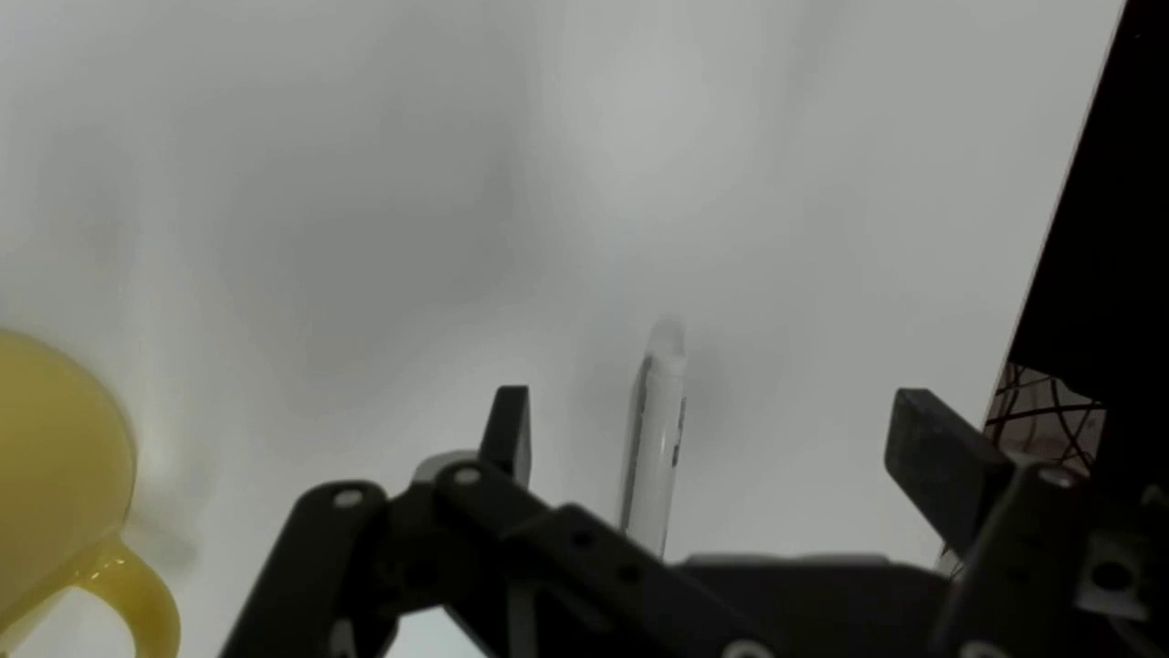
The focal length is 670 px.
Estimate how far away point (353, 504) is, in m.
0.106
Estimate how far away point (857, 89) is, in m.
0.233
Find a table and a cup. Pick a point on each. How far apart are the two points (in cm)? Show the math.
Table: pixel (776, 228), depth ≈ 23.9 cm
Cup: pixel (55, 457), depth ≈ 17.9 cm
Gap in the image plane ≈ 22.1 cm
Depth gap = 23.9 - 17.9 = 6.0 cm
Straight-line distance = sqrt(gap in the image plane^2 + depth gap^2) = sqrt(22.1^2 + 6.0^2) = 22.9 cm
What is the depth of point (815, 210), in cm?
24.0
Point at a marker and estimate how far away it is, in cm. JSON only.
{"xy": [655, 449], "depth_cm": 23.6}
